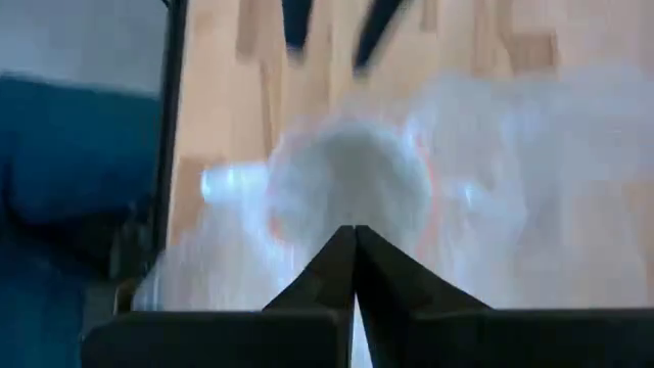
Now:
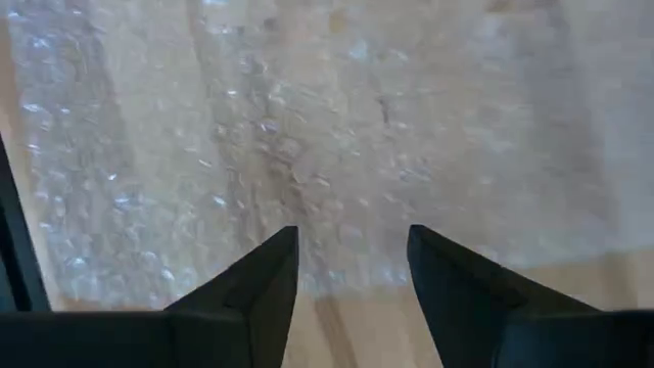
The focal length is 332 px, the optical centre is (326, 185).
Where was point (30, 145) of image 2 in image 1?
out of view
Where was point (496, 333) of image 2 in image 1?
on the gripper
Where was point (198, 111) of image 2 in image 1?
out of view
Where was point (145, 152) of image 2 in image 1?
out of view
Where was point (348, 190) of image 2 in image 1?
out of view
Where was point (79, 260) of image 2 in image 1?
out of view
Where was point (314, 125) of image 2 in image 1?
out of view
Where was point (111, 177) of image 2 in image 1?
out of view
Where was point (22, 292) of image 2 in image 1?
out of view
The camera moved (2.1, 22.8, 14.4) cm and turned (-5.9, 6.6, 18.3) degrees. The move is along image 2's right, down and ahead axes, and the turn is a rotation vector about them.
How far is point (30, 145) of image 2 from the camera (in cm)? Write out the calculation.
In image 1: out of view, so can't triangulate
Depth ≈ 12.1 cm
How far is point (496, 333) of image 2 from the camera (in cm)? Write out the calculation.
In image 1: it moves with the camera, so can't triangulate
Depth ≈ 6.1 cm
